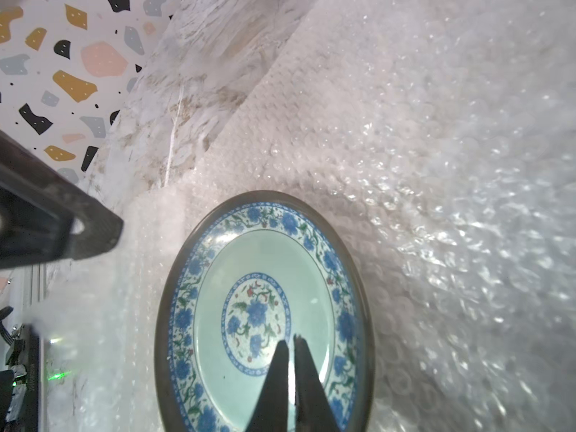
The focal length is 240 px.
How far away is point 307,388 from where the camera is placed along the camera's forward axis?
2.88 inches

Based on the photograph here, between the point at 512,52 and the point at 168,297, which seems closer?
the point at 512,52

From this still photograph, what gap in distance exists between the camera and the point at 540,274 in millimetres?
90

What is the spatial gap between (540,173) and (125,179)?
1.261ft

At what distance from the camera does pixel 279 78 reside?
19.9 cm

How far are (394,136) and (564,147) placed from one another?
2.60 inches

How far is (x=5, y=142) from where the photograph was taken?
0.219ft

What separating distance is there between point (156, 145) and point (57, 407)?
291 millimetres

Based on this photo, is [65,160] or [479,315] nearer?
[479,315]

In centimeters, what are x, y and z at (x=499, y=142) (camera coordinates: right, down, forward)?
(9.5, -3.1, 10.6)

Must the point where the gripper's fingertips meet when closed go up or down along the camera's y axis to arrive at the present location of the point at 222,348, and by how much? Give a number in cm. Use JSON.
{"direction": "down", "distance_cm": 2.8}

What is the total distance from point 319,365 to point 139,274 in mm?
228

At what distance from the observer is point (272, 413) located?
6.3 centimetres

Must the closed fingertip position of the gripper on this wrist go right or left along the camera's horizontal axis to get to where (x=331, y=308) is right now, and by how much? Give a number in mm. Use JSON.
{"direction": "right", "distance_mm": 20}

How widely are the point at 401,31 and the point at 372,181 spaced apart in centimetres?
9.2

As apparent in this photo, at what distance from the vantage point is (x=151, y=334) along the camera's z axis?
0.209m

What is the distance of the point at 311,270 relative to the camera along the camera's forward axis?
5.22 inches

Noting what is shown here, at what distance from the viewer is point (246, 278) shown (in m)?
0.157

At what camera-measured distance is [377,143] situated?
13.8 centimetres

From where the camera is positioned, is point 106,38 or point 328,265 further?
point 106,38

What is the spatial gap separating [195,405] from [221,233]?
99 millimetres

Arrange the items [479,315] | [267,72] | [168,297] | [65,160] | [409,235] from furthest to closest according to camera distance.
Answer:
[65,160] > [267,72] > [168,297] > [409,235] > [479,315]

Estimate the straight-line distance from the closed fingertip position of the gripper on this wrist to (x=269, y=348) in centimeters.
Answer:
4.7

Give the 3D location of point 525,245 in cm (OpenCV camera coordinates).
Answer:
(9.4, 1.1, 9.4)

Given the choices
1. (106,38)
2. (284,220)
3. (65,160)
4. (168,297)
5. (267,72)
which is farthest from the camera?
(65,160)

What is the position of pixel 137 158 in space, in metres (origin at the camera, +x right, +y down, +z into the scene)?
(-0.194, -0.070, 0.315)

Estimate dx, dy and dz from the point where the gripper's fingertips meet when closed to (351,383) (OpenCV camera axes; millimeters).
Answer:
(25, 16, 6)
